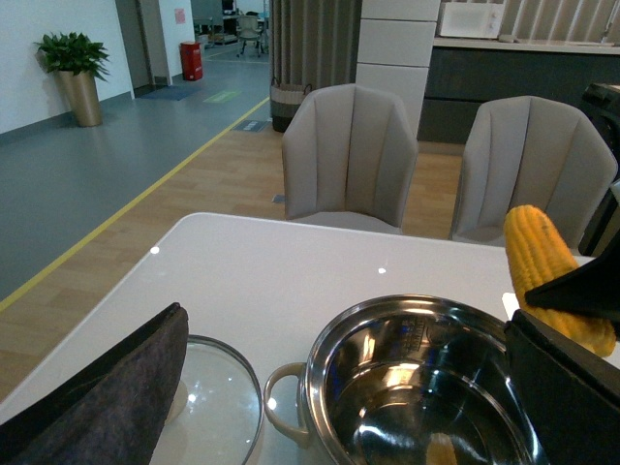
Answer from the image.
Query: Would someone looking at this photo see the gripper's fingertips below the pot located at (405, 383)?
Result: No.
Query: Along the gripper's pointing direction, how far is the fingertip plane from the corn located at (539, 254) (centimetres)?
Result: 12.8 cm.
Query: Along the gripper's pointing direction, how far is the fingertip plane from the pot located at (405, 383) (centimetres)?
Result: 21.4 cm.
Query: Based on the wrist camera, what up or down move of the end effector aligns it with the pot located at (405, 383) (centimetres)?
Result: 28.6 cm down.
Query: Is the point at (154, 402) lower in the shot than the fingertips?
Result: Yes.
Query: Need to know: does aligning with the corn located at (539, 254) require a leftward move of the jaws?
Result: No.
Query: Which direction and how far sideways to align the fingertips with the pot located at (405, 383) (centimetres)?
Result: 9.9 cm right.
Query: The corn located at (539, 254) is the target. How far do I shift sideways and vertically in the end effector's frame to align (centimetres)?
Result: 13.7 cm right, 6.1 cm down.
